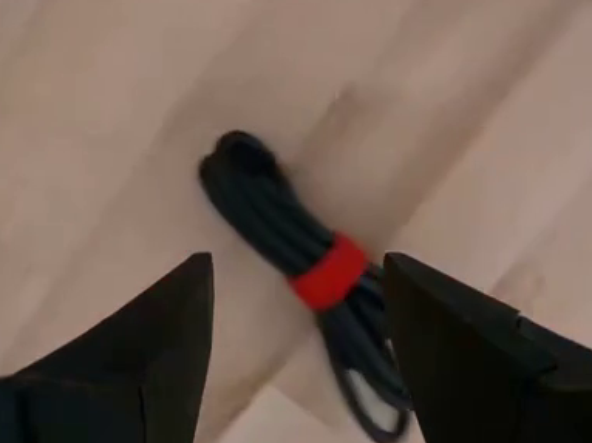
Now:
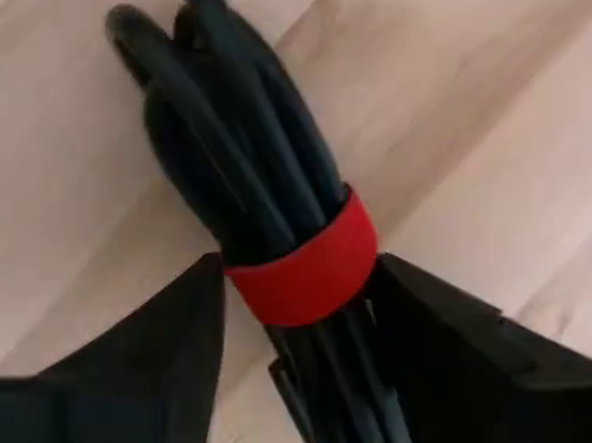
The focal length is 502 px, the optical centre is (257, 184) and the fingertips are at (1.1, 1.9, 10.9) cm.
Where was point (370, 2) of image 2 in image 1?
[374, 90]
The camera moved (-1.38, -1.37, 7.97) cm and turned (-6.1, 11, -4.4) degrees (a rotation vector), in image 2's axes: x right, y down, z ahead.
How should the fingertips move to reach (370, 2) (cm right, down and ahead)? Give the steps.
Same point in image 1: (374, 90)
Lens distortion: small
Without the rotation = (374, 90) rotated by (6.1, -11, 4.4) degrees = (286, 42)
Shift in x = 286 − 370 = -84 px
Pixels from centre = 286 − 257 = 29 px
Depth = (focal length × move right − pixels from centre × move ahead) ÷ shift = (502 × (-1.38) − 29 × 7.97) ÷ (-84) = (-692.76 − 231.13) ÷ (-84) = -923.89 ÷ (-84) = 11.0 cm
Right of the camera = (x − centre x) × depth ÷ focal length = (370 − 257) × 11.0 ÷ 502 = 2.5 cm
Down from the camera = (y − centre y) × depth ÷ focal length = (2 − 184) × 11.0 ÷ 502 = -4.0 cm
Offset = (right, down, depth) − fingertips = (2.5, -4.0, 11.0) − (1.1, 1.9, 10.9) = (1.4, -5.9, 0.1) cm
Is that point where the fingertips would close? no
